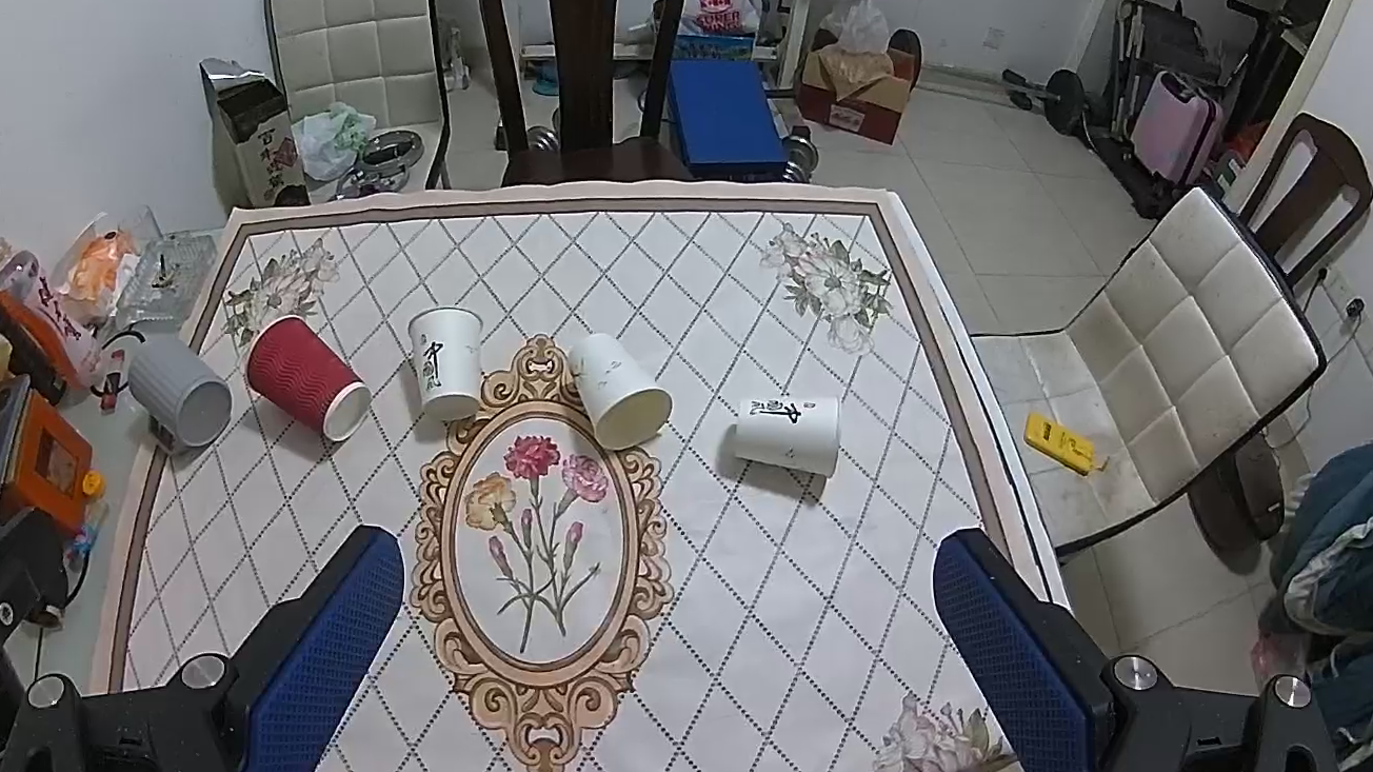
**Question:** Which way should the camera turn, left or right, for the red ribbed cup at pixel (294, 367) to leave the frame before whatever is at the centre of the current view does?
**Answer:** right

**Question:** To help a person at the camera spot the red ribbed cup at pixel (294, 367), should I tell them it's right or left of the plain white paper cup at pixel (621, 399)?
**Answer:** left

